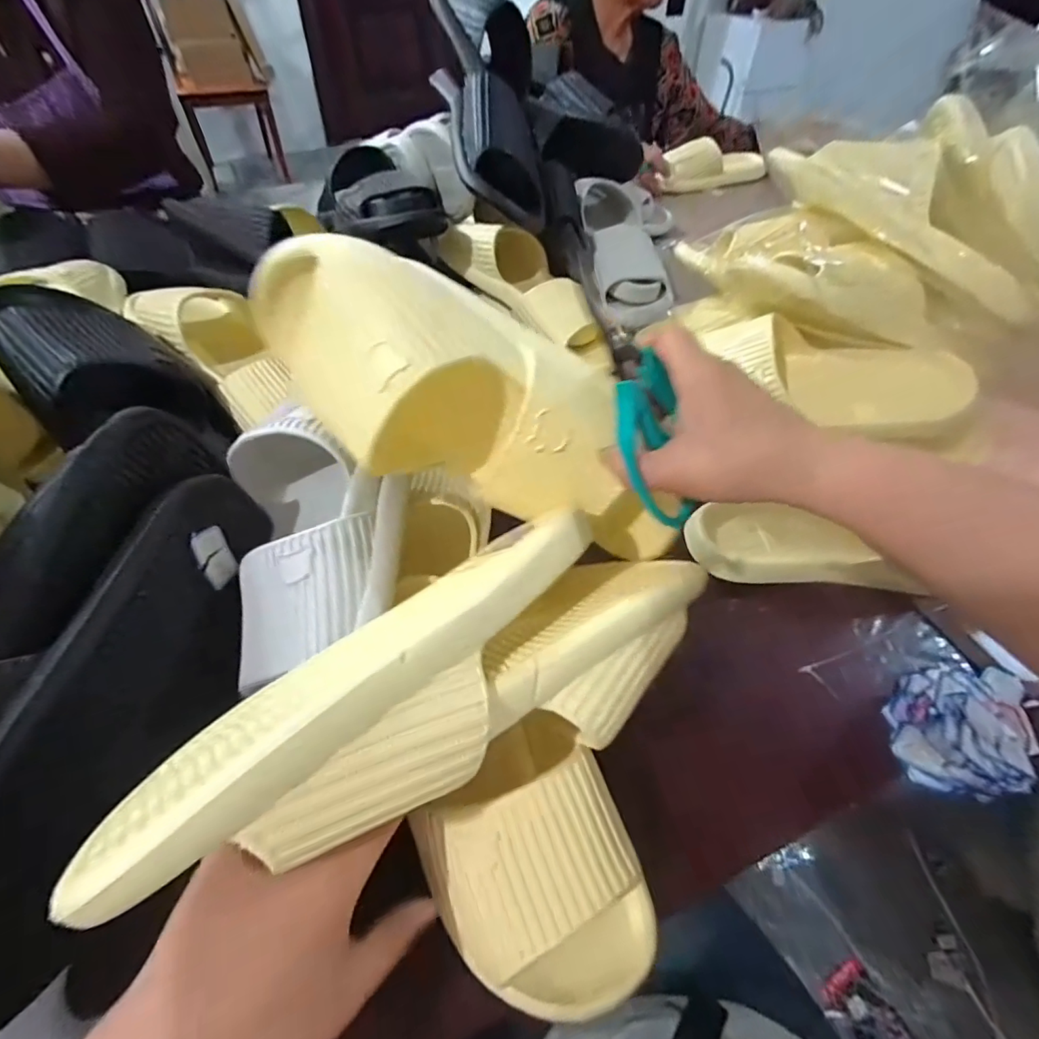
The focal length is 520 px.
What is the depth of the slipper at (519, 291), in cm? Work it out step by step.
Edges: (438, 238), (613, 366)
Real span across the view ≈ 25.9 cm
Apparent span = √((613 − 438)² + (366 − 238)²) = 217 px
Distance = focal length × real span / apparent span = 520 × 25.9 / 217 = 62.1 cm
